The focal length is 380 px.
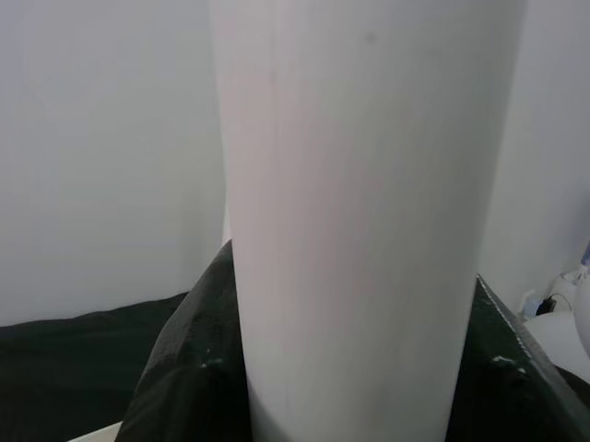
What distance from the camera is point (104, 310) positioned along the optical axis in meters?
0.481

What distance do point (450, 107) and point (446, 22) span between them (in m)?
0.011

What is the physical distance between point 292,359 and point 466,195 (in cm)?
3.6

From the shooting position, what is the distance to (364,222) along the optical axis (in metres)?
0.057

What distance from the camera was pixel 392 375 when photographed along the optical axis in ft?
0.189

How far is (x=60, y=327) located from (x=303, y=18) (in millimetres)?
523

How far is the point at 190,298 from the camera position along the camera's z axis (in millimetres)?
67

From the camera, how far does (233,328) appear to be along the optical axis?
0.061 m

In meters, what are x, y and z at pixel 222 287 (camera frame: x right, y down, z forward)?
(-0.013, 0.012, 0.067)

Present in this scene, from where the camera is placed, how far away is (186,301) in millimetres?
67

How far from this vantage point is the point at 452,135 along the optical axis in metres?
0.054

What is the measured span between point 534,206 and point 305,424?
91.5 centimetres

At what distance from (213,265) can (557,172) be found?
957 mm

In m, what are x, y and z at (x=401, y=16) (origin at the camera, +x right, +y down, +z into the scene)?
(0.013, -0.026, 0.047)

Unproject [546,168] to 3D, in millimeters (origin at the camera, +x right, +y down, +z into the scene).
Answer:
(531, -108, 794)

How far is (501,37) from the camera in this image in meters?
0.049

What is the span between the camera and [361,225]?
0.186 feet
